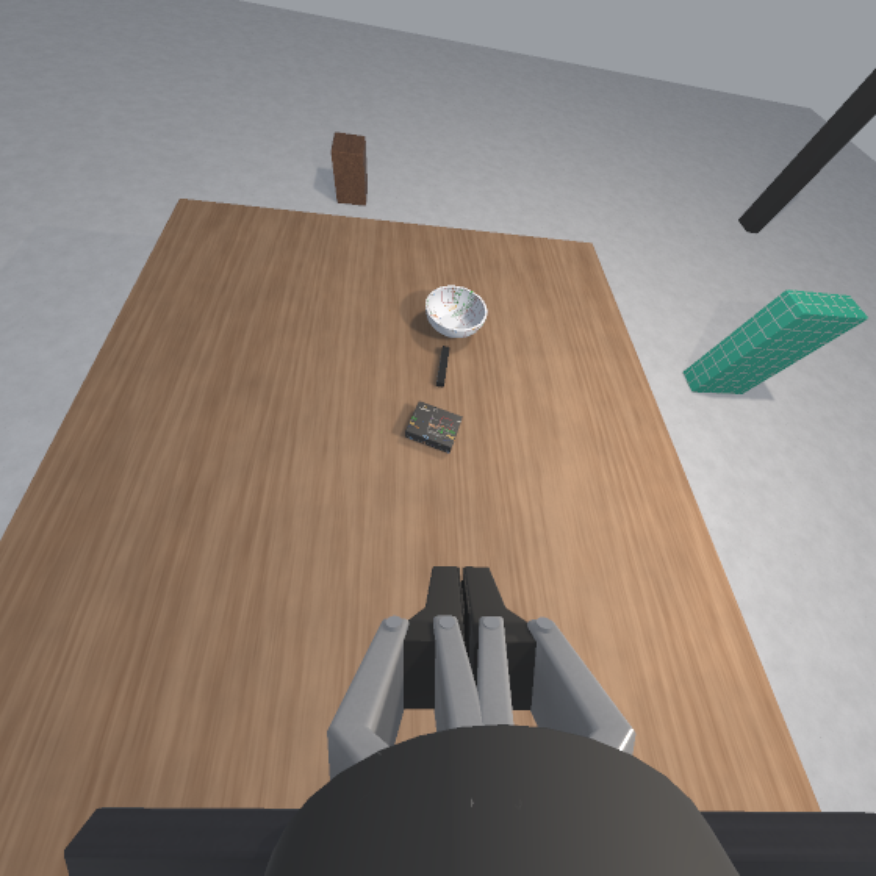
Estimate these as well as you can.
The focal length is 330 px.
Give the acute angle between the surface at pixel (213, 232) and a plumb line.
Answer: 90 degrees
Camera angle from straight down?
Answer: 28 degrees
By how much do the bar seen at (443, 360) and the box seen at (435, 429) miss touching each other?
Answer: 5.0 cm
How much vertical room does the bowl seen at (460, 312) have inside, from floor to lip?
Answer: 3.8 cm
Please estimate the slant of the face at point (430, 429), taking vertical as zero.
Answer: 89 degrees
